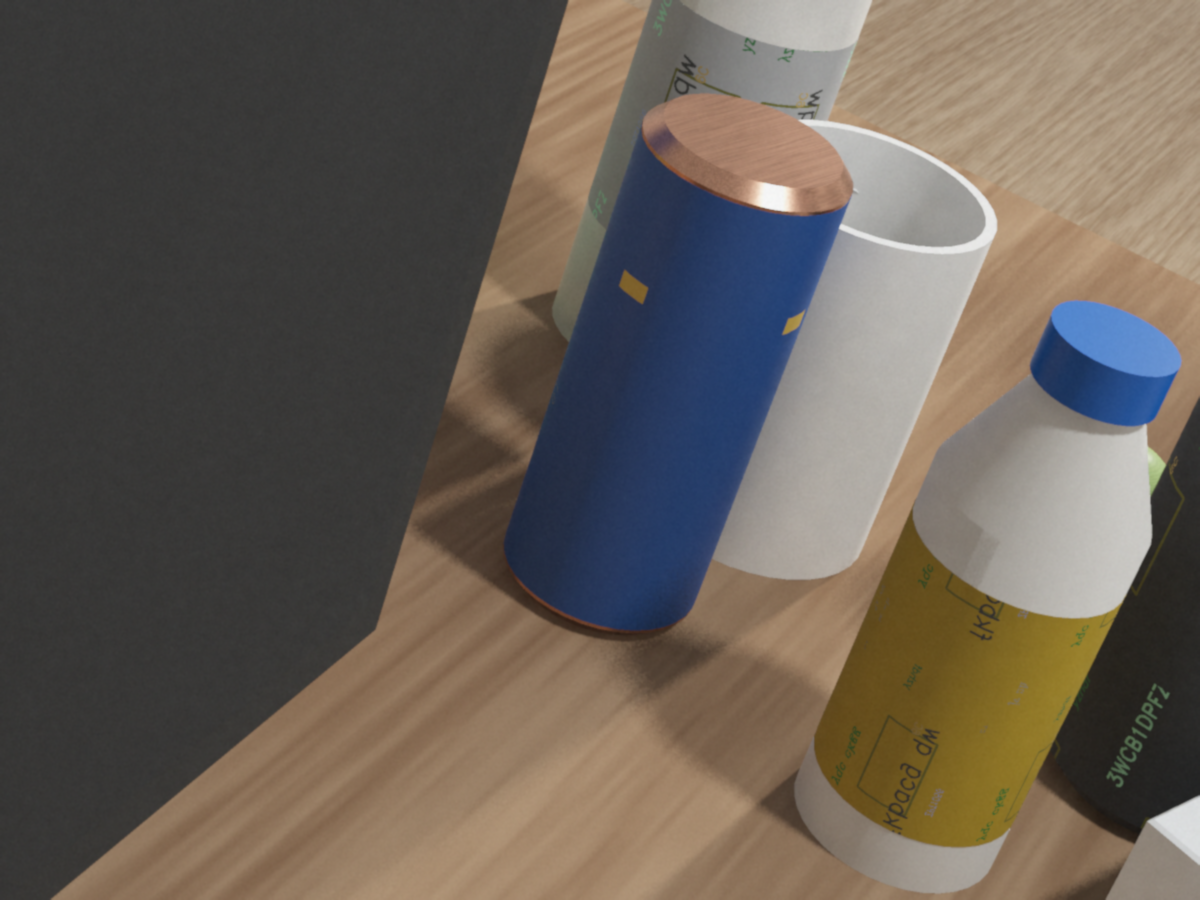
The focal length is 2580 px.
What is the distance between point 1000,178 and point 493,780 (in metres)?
2.783

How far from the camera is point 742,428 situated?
63.6 centimetres

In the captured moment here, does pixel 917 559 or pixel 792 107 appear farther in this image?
pixel 792 107

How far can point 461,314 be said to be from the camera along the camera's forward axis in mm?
450

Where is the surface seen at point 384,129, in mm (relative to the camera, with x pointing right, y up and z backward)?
(-32, 47, -380)

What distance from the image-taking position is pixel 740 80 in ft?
2.386

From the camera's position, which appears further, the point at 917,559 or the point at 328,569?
the point at 917,559

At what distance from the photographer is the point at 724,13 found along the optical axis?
0.720 m

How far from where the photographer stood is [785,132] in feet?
2.049

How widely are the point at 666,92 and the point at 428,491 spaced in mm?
137

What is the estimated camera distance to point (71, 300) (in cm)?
31.9

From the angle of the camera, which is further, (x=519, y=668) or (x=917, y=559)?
(x=519, y=668)

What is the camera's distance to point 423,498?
69.3 centimetres

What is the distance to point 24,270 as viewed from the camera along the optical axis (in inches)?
12.00

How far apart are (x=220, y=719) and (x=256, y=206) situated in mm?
117

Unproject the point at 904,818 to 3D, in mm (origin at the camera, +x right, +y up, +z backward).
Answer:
(71, -86, -604)

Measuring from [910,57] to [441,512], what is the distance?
2.965 metres
